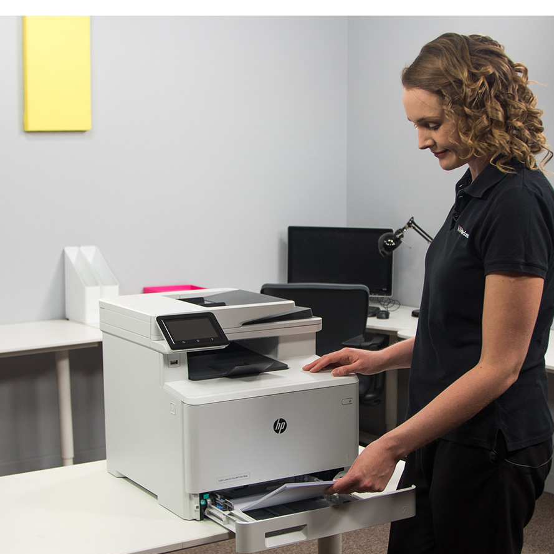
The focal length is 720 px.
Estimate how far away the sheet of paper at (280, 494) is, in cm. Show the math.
Endpoints: (239, 504), (331, 485)
Real size: about 17.5 cm
Size in the image = sqrt((331 - 239)^2 + (504 - 485)^2) = 94 px
Depth = focal length * real size / size in the image = 720 * 17.5 / 94 = 134.0 cm
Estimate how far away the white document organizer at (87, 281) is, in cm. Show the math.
Endpoints: (90, 245), (91, 326)
Real size: about 38.9 cm
Size in the image = sqrt((91 - 90)^2 + (326 - 245)^2) = 81 px
Depth = focal length * real size / size in the image = 720 * 38.9 / 81 = 345.8 cm
